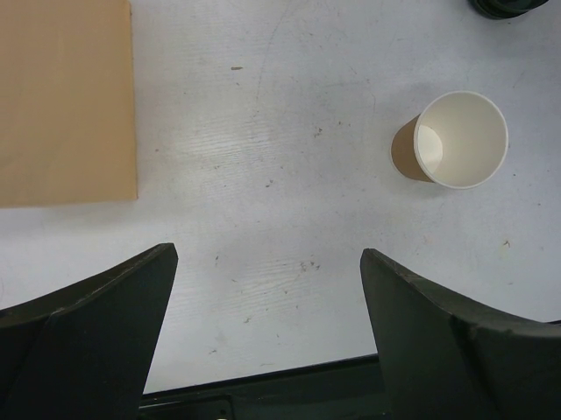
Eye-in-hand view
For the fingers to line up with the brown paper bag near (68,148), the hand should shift 14.0 centimeters left.
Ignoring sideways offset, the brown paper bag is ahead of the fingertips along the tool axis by 9.8 centimeters.
